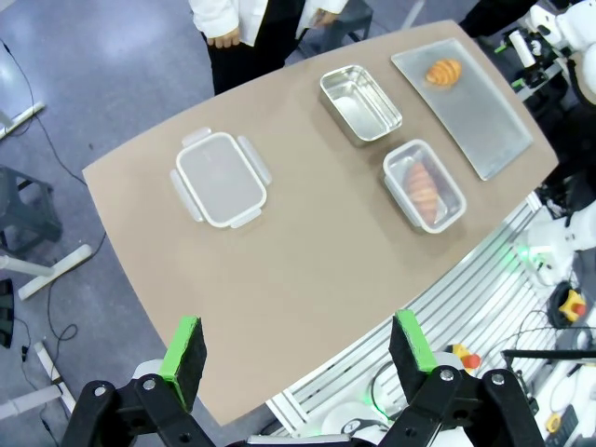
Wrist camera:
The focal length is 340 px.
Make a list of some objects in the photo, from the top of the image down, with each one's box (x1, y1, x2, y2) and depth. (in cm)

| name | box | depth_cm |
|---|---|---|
| gray plastic stool | [299, 0, 373, 57] | 143.8 |
| silver metal tray | [391, 39, 533, 180] | 81.2 |
| croissant | [426, 59, 462, 87] | 78.6 |
| metal container | [319, 65, 402, 146] | 75.7 |
| clear plastic lid | [176, 132, 266, 227] | 65.7 |
| metal container | [384, 140, 467, 234] | 72.6 |
| croissant | [406, 162, 439, 224] | 68.3 |
| gray plastic stool | [0, 165, 62, 257] | 121.6 |
| red emergency stop button | [572, 304, 587, 317] | 81.7 |
| red emergency stop button | [461, 354, 481, 369] | 69.7 |

